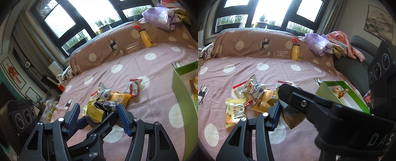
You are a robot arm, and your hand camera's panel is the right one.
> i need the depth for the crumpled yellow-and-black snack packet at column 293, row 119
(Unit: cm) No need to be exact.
Around 9 cm
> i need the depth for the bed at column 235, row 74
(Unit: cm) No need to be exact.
Around 25 cm
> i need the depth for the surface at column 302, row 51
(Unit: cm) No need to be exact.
Around 63 cm
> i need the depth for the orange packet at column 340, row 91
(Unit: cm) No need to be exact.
Around 32 cm
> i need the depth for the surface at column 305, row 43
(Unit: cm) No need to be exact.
Around 63 cm
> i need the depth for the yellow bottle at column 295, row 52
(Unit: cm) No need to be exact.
Around 58 cm
